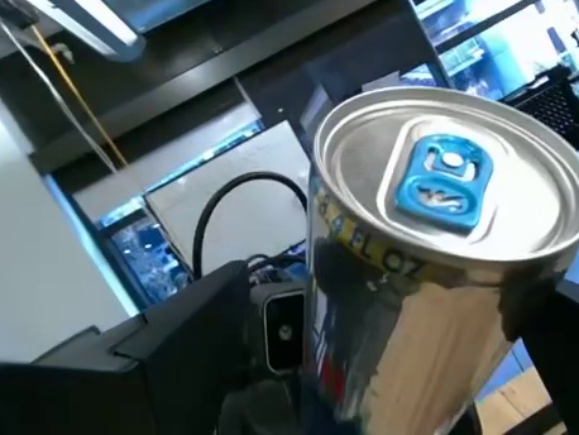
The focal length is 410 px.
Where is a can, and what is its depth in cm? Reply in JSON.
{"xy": [453, 201], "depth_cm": 7.7}
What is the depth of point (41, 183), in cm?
305.0
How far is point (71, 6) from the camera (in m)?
1.61
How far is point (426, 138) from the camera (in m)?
0.09
